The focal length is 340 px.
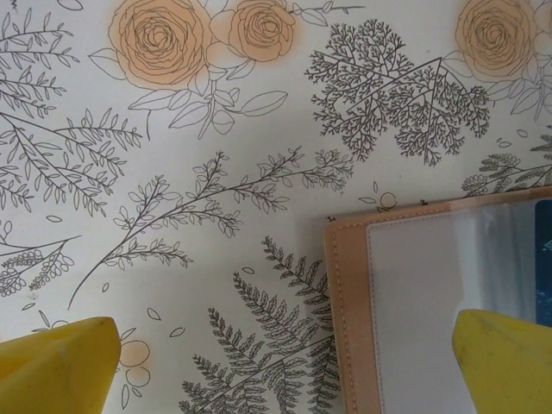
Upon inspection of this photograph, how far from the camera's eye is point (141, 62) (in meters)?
0.13

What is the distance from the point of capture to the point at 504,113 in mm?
153

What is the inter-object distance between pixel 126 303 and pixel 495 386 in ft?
0.42

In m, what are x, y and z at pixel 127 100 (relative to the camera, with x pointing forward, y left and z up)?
(0.134, 0.061, 0.043)

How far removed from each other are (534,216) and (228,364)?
15.1 cm

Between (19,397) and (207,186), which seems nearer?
(19,397)

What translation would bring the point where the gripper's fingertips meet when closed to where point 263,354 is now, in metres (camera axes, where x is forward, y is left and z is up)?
(0.051, 0.008, -0.029)

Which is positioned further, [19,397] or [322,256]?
[322,256]

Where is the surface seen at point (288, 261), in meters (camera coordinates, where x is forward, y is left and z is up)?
(0.144, -0.004, -0.023)

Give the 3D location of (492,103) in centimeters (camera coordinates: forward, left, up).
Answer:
(15.2, -9.7, 4.7)

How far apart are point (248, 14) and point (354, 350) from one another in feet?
0.47

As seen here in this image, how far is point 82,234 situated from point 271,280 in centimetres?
7.9

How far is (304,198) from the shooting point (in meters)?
0.14

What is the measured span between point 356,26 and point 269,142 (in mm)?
63

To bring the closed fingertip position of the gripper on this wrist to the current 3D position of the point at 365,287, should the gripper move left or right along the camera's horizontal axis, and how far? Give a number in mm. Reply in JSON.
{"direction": "right", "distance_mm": 31}

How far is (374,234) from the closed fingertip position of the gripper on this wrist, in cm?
5.6

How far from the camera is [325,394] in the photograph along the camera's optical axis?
148 mm

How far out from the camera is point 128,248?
13.6 cm

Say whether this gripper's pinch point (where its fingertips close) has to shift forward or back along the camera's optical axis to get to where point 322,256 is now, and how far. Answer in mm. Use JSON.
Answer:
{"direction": "forward", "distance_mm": 52}

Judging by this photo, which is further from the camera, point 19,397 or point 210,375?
point 210,375

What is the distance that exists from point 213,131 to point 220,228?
0.131 feet

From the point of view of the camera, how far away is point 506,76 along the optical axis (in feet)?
0.50

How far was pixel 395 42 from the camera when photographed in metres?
0.15

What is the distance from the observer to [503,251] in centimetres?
15.4

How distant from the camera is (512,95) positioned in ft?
0.50
